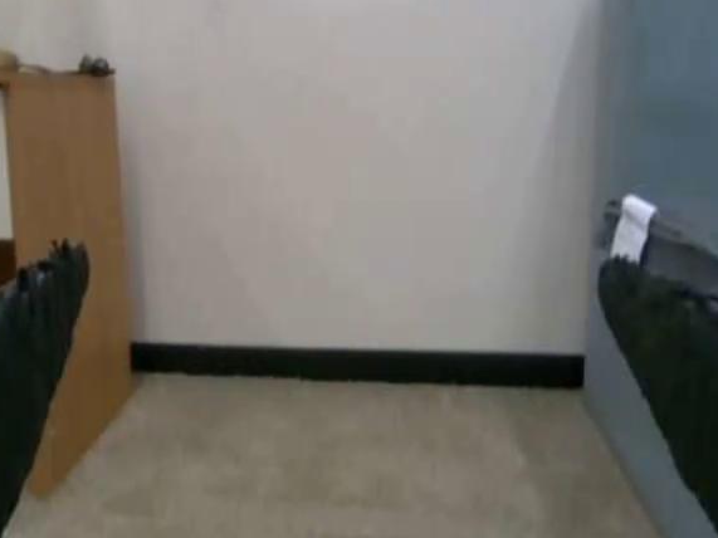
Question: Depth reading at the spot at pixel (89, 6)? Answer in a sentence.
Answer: From the viewpoint of this photo, the spot at pixel (89, 6) is 43.4 inches away.

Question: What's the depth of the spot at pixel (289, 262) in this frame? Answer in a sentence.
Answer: As far as I can tell, the spot at pixel (289, 262) is 45.3 inches from the camera.

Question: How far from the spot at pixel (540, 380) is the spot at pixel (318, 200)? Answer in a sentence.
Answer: The vector from the spot at pixel (318, 200) to the spot at pixel (540, 380) has a length of 18.7 inches.

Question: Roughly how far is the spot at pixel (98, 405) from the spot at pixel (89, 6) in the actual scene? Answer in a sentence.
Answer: The distance of the spot at pixel (98, 405) from the spot at pixel (89, 6) is about 22.2 inches.

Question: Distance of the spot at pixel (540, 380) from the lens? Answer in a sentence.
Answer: Relative to the camera, the spot at pixel (540, 380) sits at a depth of 45.6 inches.

